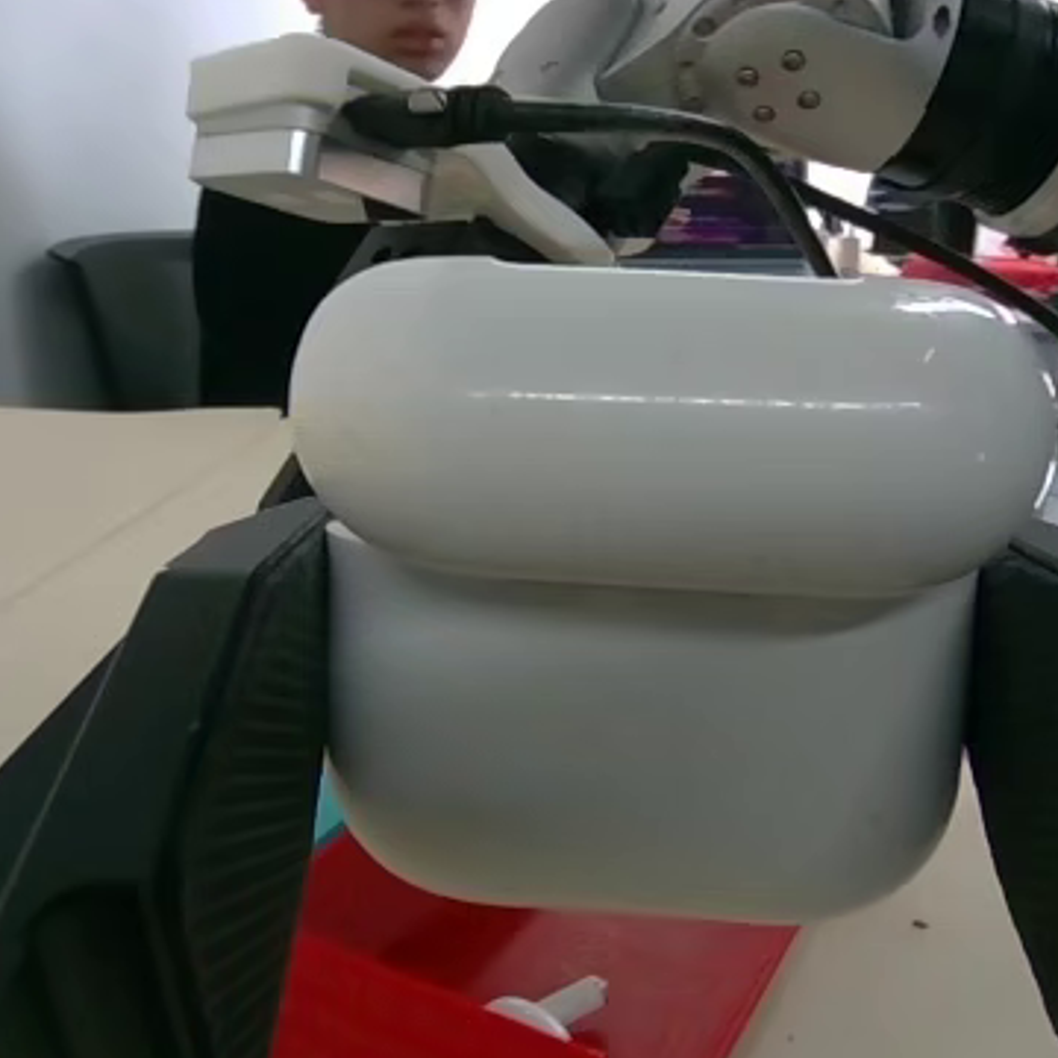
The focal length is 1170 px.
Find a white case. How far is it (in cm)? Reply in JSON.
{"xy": [665, 609], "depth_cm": 8.5}
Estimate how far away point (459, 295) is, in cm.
8.4
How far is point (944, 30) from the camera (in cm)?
27.5
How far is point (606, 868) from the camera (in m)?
0.090
